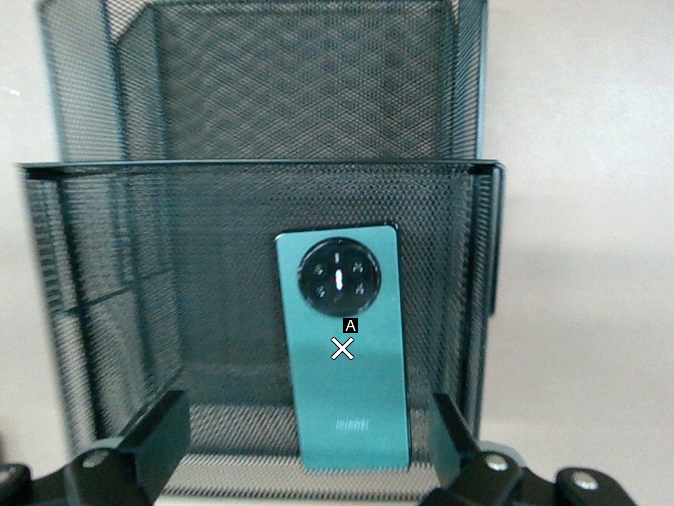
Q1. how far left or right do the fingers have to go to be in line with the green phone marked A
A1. right: 13 millimetres

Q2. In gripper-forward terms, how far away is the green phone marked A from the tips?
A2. around 79 millimetres

